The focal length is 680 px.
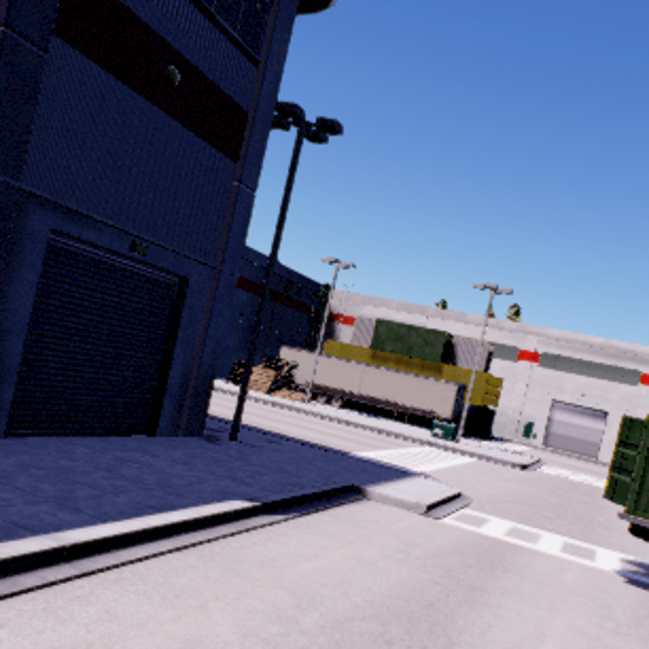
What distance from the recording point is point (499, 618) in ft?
32.0

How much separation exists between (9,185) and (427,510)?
11.7 meters

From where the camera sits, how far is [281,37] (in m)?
20.6

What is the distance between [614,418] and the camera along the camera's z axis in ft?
196

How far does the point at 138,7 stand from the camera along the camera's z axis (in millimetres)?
15742

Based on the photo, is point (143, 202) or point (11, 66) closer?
point (11, 66)

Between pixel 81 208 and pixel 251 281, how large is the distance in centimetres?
4358

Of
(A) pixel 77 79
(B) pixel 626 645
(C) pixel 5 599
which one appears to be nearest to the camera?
(C) pixel 5 599

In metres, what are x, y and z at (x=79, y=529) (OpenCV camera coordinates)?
(-3.28, 2.79, 9.07)

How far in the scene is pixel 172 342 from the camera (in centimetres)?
1882

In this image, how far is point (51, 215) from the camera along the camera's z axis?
14425 mm

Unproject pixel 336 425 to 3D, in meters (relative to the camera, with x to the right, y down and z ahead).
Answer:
(0.70, 5.81, 37.77)

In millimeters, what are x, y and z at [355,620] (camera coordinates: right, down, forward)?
(404, 3866, 8463)

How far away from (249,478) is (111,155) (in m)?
7.77

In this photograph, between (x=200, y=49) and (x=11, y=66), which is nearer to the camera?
(x=11, y=66)

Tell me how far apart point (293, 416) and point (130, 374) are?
20031mm

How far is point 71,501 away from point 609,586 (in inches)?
414

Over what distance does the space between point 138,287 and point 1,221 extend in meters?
4.76

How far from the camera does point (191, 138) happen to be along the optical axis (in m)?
18.0

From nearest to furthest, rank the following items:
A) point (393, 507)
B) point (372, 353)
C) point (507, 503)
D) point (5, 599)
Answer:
point (5, 599), point (393, 507), point (507, 503), point (372, 353)

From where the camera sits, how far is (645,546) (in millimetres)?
19251

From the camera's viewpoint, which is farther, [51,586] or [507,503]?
[507,503]

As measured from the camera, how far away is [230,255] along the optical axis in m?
20.1
